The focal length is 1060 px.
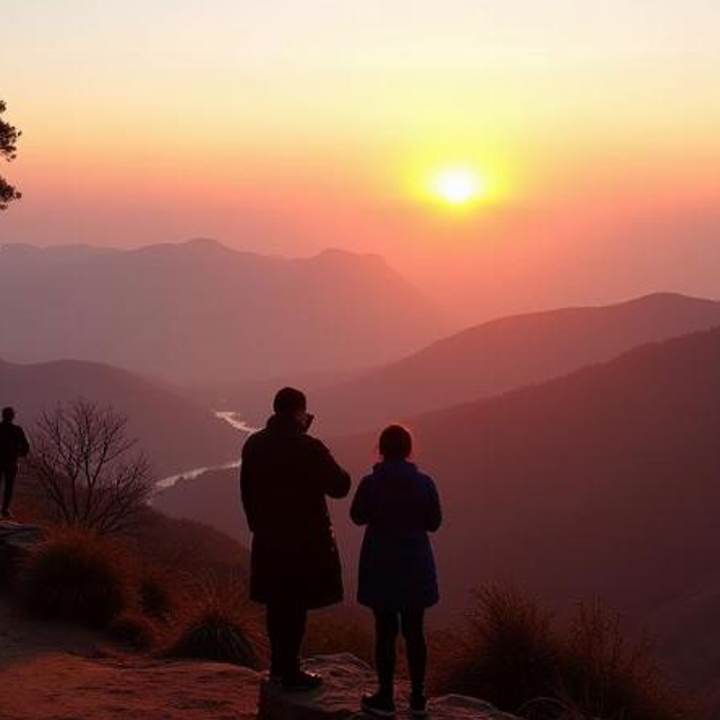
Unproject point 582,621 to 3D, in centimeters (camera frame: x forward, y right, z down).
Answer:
(849, 172, 201)

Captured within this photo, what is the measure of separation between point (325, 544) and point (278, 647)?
2.54ft

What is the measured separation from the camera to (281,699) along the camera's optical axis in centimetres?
645

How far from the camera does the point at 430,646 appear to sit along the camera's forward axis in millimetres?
9949

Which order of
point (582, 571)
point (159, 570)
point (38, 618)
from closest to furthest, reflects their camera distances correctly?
point (38, 618) → point (159, 570) → point (582, 571)

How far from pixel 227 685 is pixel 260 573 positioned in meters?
2.39

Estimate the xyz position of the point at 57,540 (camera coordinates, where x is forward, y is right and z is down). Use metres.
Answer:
(10.48, -2.98, 1.78)

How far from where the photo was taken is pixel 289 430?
6.20m

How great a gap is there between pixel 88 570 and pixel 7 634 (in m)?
1.21

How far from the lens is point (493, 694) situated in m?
8.23

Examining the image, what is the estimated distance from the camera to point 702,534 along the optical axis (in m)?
73.5

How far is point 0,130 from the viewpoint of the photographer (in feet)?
65.6

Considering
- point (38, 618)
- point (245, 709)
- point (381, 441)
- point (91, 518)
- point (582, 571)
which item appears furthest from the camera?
point (582, 571)

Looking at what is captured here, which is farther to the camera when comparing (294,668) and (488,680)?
(488,680)

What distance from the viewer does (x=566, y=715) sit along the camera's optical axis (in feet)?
24.9

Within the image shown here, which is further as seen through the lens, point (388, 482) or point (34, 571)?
point (34, 571)

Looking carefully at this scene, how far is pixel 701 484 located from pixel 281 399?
77185 millimetres

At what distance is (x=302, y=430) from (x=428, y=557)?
1.01 meters

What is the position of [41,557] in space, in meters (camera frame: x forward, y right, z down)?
(10.27, -3.08, 1.90)

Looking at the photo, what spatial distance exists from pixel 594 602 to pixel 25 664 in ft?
14.8

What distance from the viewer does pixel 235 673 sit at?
8.72 meters

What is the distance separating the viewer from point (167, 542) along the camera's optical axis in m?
40.9

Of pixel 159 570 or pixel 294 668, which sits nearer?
pixel 294 668
